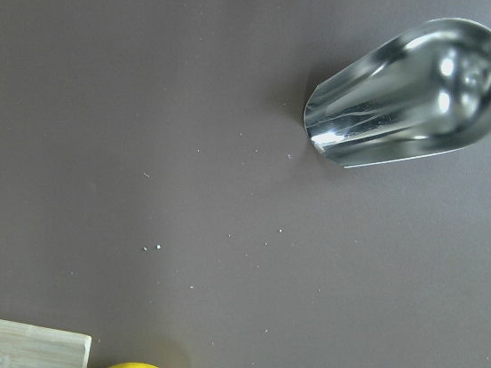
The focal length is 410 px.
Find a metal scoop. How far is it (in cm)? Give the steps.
Position in the image: (402, 98)
Edges: (391, 40), (411, 159)
Apparent size = √((411 - 391)² + (159 - 40)²) = 121 px
Physical size ≈ 9.2 cm
Distance from the camera = focal length · physical size / apparent size = 410 · 9.2 / 121 = 31.2 cm
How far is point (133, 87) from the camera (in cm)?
33.0
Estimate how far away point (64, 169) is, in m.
0.33
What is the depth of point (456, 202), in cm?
34.7
